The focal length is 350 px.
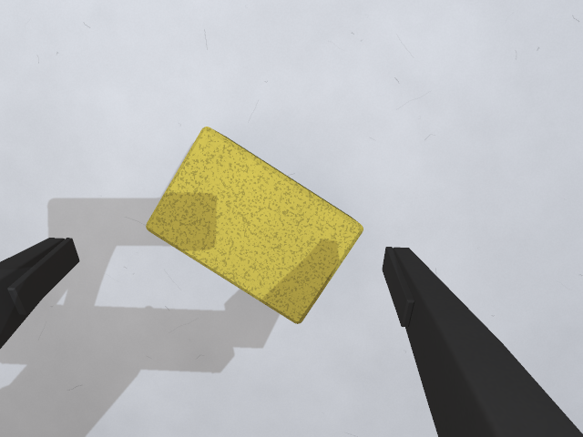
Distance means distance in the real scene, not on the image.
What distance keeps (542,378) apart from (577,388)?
0.067 feet

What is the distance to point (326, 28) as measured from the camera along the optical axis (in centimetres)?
18.3

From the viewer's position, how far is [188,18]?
18.6 centimetres

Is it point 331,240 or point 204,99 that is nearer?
point 331,240

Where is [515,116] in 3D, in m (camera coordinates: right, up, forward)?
(0.119, 0.055, 0.184)

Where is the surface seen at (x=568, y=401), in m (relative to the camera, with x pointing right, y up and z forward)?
(0.160, -0.106, 0.200)

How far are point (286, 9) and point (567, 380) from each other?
0.854 feet

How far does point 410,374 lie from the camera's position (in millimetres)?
202

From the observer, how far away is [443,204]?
191 mm

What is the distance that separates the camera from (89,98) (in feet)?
0.63

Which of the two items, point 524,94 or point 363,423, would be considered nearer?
point 524,94

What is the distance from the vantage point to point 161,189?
197mm

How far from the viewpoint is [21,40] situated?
0.626 ft

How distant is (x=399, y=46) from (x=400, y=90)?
0.02 meters

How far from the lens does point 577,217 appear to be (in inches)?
7.42

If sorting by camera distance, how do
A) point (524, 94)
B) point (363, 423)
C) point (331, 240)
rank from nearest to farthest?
point (331, 240) < point (524, 94) < point (363, 423)

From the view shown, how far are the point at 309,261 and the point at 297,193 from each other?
0.03 m
